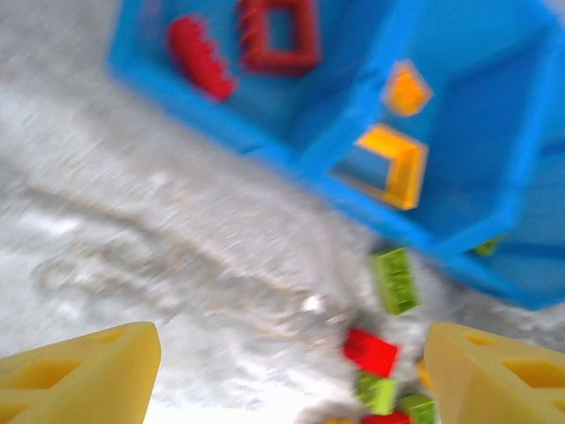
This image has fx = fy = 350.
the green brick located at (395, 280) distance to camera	0.350 meters
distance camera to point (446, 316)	0.395 meters
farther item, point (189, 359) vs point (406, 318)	Point (406, 318)
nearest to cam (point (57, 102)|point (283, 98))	Point (57, 102)
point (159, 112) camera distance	0.281 meters
